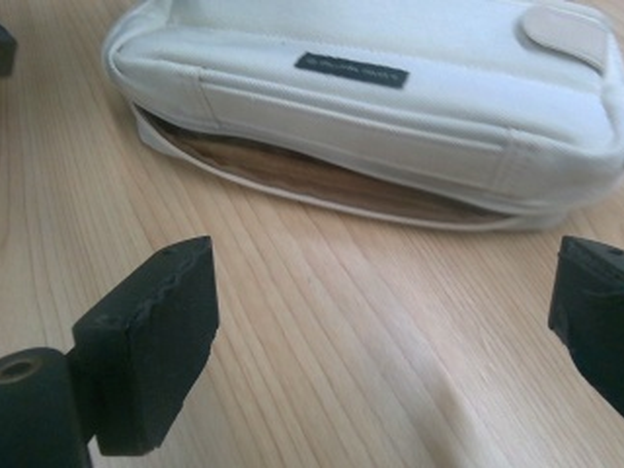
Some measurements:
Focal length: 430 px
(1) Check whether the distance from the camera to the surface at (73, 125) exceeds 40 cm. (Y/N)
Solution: N
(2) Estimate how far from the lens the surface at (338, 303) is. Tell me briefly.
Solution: The z-distance from the camera to the surface at (338, 303) is 16.4 cm.
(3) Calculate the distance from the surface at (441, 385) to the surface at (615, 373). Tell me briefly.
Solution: The surface at (441, 385) and the surface at (615, 373) sit about 7.7 cm from each other.
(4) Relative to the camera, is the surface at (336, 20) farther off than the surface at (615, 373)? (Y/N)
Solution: Y
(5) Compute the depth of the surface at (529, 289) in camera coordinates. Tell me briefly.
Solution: Measured from the camera, the surface at (529, 289) is 16.0 cm away.
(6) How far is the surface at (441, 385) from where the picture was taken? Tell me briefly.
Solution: The distance from the camera to the surface at (441, 385) is 14.6 cm.
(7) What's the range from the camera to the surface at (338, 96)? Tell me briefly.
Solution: The camera sees the surface at (338, 96) at a depth of 15.1 cm.
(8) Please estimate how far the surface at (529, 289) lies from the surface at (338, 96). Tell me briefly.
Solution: Measured point to point, the surface at (529, 289) and the surface at (338, 96) are 10.5 cm apart.
